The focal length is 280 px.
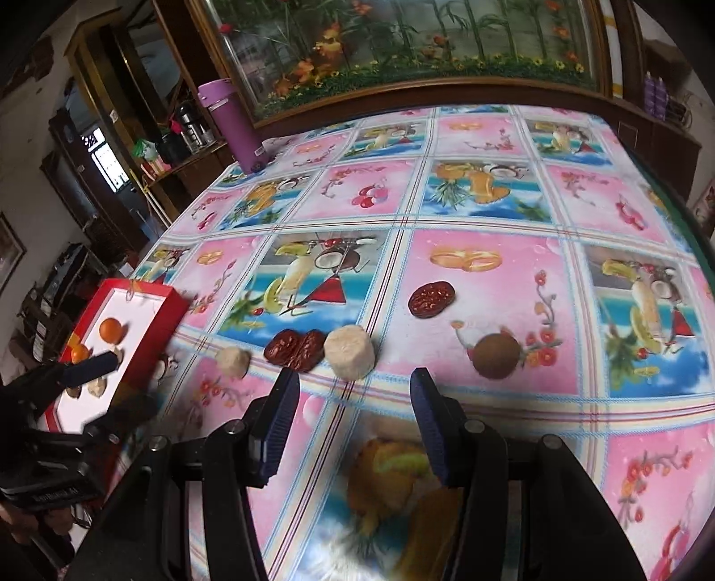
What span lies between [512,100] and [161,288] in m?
1.225

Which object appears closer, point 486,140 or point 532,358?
point 532,358

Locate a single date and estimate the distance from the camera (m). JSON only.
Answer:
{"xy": [431, 298], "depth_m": 0.156}

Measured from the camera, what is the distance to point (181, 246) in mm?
356

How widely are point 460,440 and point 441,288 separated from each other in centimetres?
10.0

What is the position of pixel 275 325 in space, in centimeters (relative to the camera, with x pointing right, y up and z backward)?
(-5.7, -1.7, -19.5)

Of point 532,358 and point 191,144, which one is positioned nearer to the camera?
point 532,358

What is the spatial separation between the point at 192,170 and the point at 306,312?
1.607 meters

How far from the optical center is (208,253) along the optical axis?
1.000 ft

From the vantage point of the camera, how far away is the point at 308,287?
21.0 centimetres

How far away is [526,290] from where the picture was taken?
0.151 metres

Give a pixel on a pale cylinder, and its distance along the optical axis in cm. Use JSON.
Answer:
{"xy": [350, 351], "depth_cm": 13.5}

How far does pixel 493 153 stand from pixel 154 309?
44.7cm

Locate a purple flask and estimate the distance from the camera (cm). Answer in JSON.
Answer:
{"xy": [233, 130], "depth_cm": 39.9}

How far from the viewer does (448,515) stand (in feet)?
0.299

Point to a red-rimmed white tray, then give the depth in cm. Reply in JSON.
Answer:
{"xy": [152, 331], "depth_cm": 20.6}

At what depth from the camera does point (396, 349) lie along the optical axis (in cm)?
15.6

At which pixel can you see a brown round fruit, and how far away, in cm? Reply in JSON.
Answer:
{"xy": [496, 356], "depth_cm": 11.8}

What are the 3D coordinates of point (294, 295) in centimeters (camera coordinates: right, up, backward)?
(-4.6, 0.5, -20.9)

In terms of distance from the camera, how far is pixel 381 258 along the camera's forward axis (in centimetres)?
20.5

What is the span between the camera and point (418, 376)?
11.1 cm

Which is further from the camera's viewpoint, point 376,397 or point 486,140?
point 486,140
